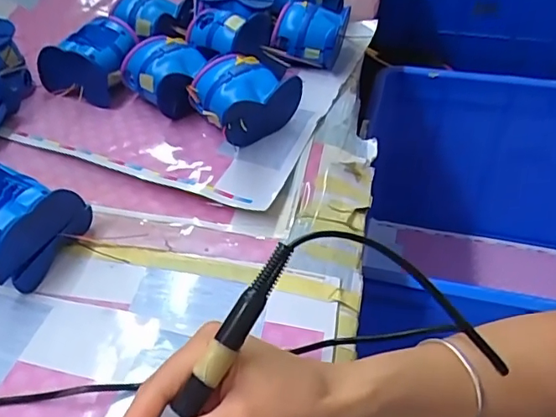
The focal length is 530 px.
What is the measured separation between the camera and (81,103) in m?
0.598

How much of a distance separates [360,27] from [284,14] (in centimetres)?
15.2

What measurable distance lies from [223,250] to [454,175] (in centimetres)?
69.8

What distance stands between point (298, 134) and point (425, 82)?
46.5 cm

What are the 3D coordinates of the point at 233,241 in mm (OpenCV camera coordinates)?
(-40, 30, 477)

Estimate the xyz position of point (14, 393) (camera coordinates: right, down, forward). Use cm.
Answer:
(-18.4, 12.9, 36.9)

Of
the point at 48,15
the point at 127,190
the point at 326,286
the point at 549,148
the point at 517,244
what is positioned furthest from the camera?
the point at 517,244

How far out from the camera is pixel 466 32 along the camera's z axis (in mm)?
1469

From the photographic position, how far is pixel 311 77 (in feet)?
2.045

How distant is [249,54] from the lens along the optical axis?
56.8cm

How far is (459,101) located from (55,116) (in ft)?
2.192

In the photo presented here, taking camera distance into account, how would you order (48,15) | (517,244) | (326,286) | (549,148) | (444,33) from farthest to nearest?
(444,33) > (517,244) > (549,148) > (48,15) > (326,286)

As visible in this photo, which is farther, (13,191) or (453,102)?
(453,102)

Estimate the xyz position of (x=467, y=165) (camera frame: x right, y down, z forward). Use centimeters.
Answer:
(36.3, -8.2, 101.5)

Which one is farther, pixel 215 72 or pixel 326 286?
pixel 215 72

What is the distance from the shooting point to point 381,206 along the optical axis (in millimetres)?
1099

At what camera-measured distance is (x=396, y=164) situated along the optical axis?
104.3 cm

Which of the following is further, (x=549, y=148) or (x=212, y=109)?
(x=549, y=148)

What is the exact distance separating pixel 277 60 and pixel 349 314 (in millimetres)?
296

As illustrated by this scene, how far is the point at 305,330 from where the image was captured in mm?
404

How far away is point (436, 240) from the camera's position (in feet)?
3.637

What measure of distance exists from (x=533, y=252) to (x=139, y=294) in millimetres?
910

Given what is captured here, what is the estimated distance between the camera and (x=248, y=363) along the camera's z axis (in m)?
0.265
